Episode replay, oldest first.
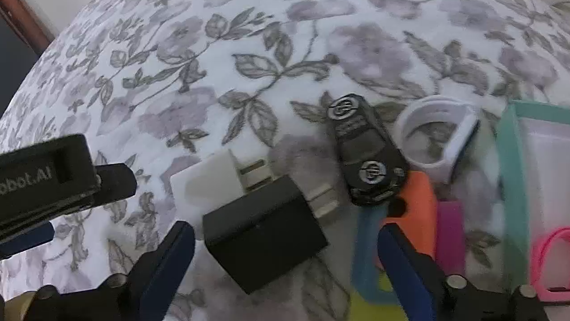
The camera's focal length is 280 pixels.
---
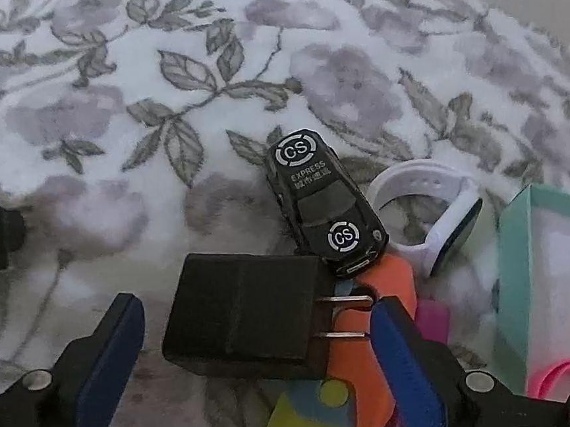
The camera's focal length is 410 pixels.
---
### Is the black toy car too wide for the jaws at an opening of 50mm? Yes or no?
no

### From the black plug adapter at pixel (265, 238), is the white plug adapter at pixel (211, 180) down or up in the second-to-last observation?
up

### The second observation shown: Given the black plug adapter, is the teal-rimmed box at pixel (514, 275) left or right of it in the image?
right

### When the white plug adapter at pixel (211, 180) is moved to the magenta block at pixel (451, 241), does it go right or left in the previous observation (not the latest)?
right

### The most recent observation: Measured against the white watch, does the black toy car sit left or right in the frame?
left

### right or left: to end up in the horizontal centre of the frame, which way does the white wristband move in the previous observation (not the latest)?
left

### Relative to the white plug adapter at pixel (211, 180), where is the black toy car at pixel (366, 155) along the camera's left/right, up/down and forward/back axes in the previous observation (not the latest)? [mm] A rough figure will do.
80mm right, 15mm up, 23mm back

